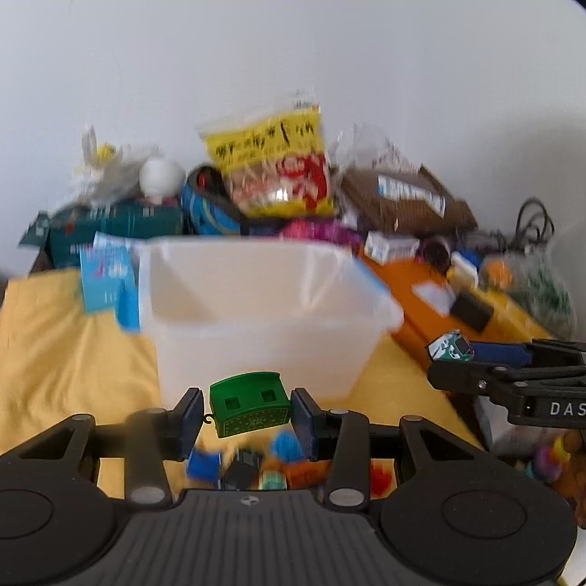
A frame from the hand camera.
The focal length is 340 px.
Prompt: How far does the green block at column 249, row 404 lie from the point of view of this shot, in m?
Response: 0.138

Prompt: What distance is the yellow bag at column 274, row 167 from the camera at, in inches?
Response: 24.9

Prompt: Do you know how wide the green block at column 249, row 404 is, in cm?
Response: 3.3

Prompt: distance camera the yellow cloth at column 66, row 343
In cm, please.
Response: 41.3

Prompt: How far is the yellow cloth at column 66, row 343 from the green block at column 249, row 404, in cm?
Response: 36.9

